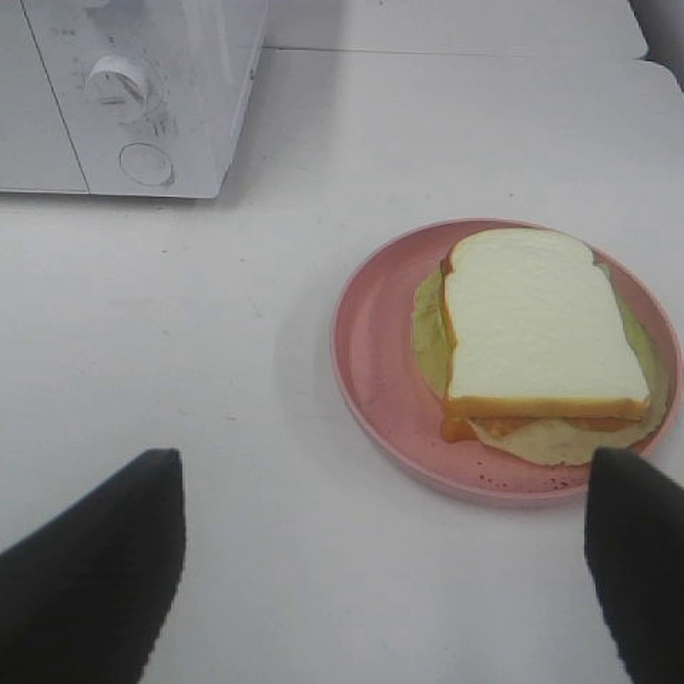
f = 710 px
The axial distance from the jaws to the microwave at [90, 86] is 35.8 centimeters.
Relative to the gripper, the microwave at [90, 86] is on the left.
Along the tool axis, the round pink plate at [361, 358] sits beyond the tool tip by 30.4 centimeters.
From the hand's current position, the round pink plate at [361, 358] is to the left.
